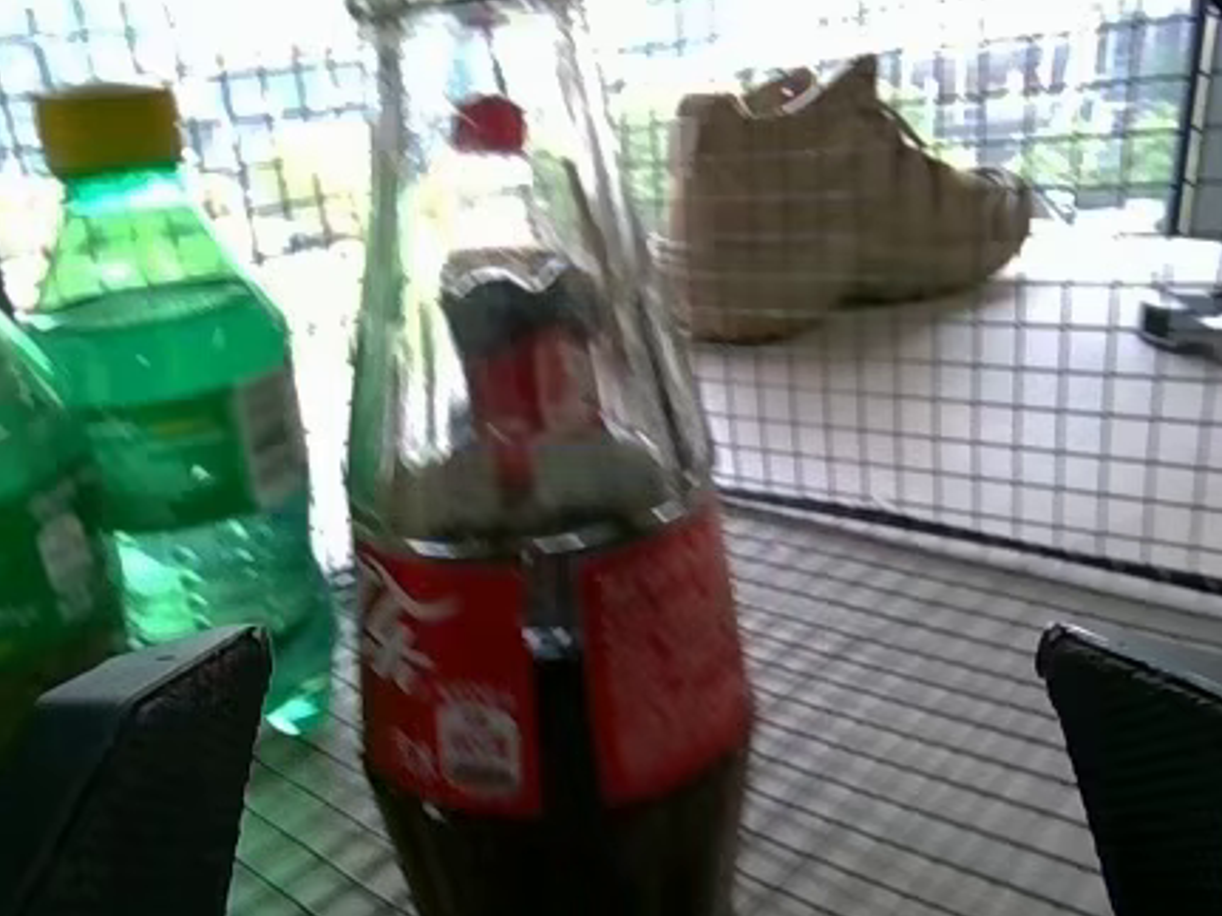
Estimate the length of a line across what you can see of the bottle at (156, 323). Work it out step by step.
Real size ≈ 15.3 cm
Edge pixels: (77, 88), (293, 730)
Apparent size = √((293 - 77)² + (730 - 88)²) = 677 px
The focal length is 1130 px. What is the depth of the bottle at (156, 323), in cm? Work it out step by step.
Distance = focal length × real size / apparent size = 1130 × 15.3 / 677 = 25.5 cm
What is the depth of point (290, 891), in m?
0.231
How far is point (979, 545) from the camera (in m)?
0.367
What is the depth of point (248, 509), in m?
0.252
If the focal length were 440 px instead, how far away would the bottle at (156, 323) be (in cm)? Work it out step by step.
Distance = focal length × real size / apparent size = 440 × 15.3 / 677 = 9.9 cm
